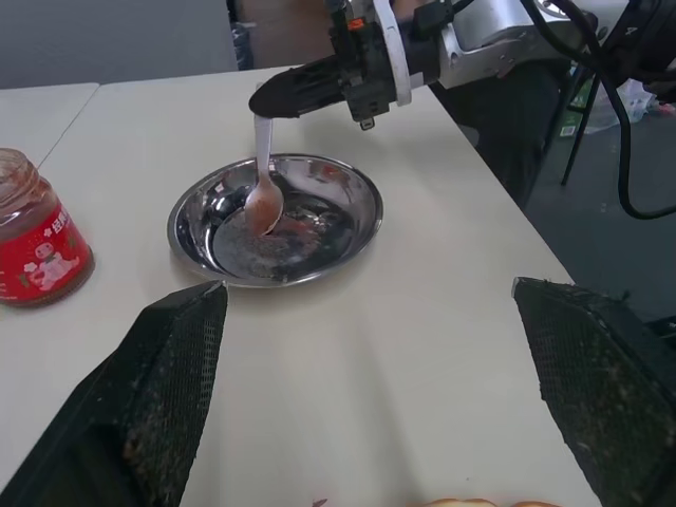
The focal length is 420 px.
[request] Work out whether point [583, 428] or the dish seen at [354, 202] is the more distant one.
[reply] The dish seen at [354, 202].
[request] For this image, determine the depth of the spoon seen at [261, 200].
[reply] 290 mm.
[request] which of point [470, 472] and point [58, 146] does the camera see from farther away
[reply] Point [58, 146].
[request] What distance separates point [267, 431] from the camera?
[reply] 187 mm.
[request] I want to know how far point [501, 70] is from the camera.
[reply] 280 mm.
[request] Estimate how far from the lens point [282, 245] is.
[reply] 278 mm.
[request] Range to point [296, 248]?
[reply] 275 mm.
